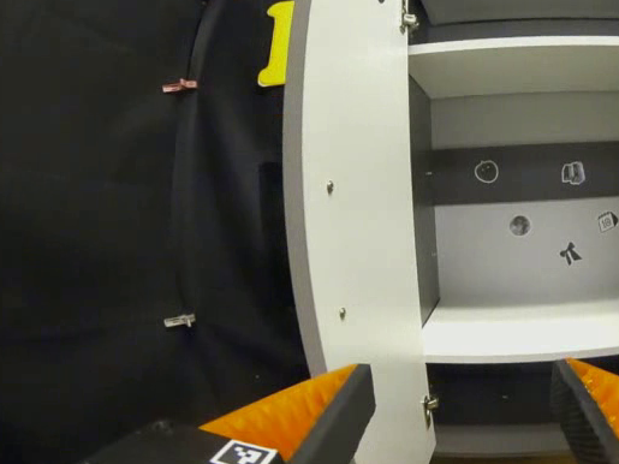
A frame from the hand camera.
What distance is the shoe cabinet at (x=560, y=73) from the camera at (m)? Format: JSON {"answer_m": 0.454}
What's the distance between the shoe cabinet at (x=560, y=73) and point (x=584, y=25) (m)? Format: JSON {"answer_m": 0.202}
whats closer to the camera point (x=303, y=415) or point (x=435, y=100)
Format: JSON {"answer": "point (x=303, y=415)"}
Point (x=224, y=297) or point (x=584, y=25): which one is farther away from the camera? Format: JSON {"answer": "point (x=224, y=297)"}
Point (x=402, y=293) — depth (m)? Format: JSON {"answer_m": 0.406}
